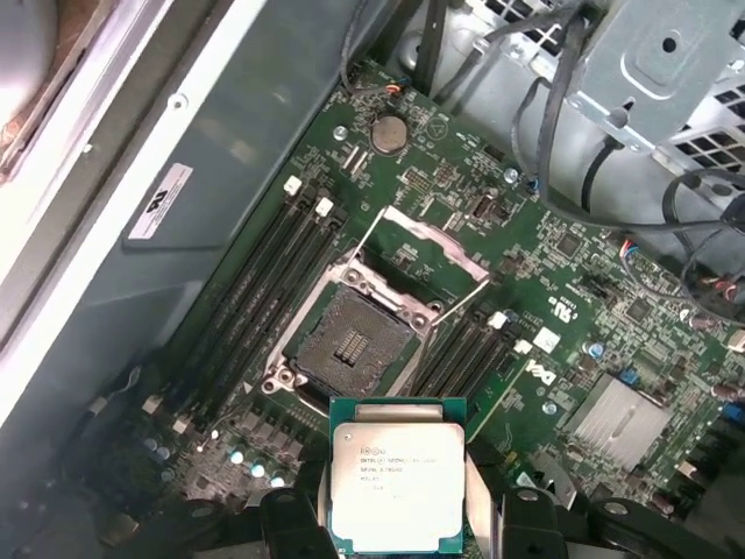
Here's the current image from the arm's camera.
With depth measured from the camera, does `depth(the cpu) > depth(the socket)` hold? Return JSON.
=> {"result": "no"}
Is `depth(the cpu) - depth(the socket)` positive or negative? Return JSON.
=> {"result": "negative"}
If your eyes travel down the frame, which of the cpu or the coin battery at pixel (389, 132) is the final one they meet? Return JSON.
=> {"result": "the cpu"}
